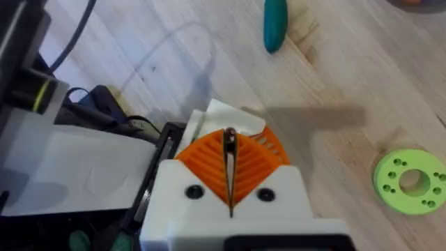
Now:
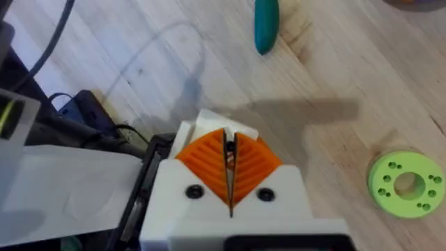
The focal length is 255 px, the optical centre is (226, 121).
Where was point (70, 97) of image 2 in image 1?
[86, 92]
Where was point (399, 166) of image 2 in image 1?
[404, 163]
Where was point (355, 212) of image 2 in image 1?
[360, 208]
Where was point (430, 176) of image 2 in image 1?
[435, 174]
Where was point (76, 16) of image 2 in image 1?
[95, 16]
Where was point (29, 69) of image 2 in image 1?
[50, 65]
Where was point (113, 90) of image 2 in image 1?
[127, 86]
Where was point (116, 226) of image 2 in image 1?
[131, 206]
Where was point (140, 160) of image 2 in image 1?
[154, 145]
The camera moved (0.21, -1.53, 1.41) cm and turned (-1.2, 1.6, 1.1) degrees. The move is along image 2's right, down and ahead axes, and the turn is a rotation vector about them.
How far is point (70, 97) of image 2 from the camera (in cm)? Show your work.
Same point in image 1: (86, 92)
Lens distortion: small
Without the rotation = (86, 92) rotated by (1.2, -1.6, -1.1) degrees = (76, 89)
Disparity in y = 89 − 97 = -8 px, too small to triangulate
Estimated depth ≈ 42.4 cm
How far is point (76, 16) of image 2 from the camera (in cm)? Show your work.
Same point in image 1: (95, 16)
Lens distortion: small
Without the rotation = (95, 16) rotated by (1.2, -1.6, -1.1) degrees = (83, 11)
Disparity in x = 83 − 76 = 7 px, too small to triangulate
Estimated depth ≈ 41.5 cm
